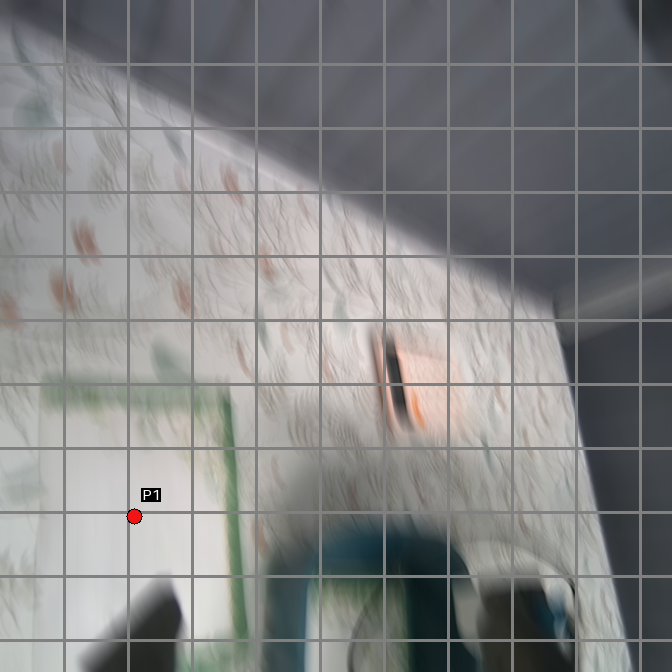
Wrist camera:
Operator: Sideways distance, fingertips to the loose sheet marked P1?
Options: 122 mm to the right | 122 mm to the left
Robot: 122 mm to the left
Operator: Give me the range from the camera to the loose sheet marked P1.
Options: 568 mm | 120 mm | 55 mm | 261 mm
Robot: 261 mm
